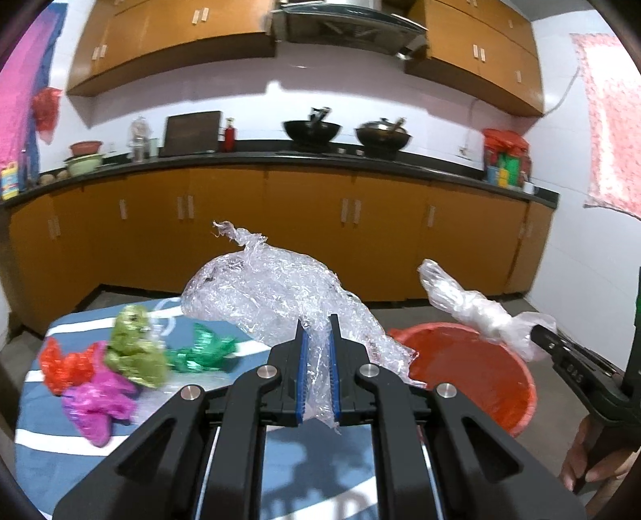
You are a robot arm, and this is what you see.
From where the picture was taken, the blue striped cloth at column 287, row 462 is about 7.5 in away.
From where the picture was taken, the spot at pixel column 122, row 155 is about 51.4 in away.
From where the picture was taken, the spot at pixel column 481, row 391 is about 15.0 in away.
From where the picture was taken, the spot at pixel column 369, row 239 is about 45.5 in away.
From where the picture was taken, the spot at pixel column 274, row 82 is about 50.5 in away.
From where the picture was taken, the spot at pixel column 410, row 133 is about 57.7 in away.
